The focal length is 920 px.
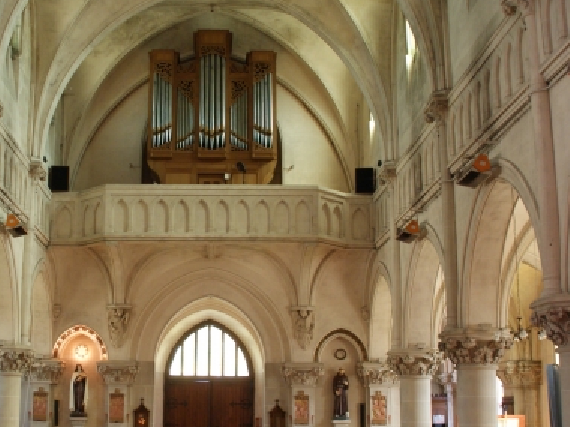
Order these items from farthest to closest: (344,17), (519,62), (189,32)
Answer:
(189,32) > (344,17) > (519,62)

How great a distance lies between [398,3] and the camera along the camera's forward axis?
72.5ft

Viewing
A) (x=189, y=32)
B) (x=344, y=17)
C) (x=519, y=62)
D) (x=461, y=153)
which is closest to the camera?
(x=519, y=62)

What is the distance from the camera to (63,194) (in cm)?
2689

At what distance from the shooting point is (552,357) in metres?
29.0

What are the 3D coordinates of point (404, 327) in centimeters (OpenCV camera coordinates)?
(289, 279, 2274)

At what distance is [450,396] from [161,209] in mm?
12863

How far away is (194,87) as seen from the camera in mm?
28656

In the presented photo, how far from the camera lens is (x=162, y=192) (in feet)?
86.3

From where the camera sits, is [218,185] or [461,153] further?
[218,185]

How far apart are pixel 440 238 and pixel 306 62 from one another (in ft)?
38.7

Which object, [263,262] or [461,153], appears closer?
[461,153]

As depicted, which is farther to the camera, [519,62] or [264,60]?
[264,60]

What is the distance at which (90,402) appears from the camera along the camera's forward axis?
27.8 metres

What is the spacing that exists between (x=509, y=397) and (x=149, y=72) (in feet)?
51.6

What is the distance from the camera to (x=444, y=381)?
105 feet

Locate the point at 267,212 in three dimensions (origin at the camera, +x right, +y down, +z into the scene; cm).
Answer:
(-51, -4, 2650)

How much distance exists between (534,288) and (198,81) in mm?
12431

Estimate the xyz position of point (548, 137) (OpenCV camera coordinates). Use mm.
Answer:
(3793, -1103, 13820)

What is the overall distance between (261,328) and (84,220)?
629cm

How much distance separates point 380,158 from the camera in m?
27.1

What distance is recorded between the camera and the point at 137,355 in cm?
2770

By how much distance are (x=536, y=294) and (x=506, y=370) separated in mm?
2599
